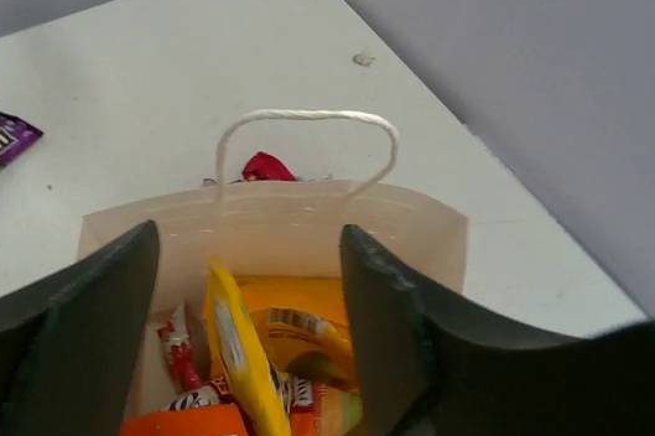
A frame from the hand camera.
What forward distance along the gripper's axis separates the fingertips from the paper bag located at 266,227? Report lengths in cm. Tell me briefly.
Something like 9.1 centimetres.
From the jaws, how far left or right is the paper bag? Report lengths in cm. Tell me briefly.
For the paper bag: 0.4 centimetres right.
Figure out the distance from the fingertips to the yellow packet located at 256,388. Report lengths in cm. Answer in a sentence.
Distance is 14.6 centimetres.
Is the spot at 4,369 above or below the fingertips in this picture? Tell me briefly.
In the picture, the spot at 4,369 is below the fingertips.
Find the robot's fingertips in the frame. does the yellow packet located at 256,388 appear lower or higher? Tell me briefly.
The yellow packet located at 256,388 is lower in the frame.
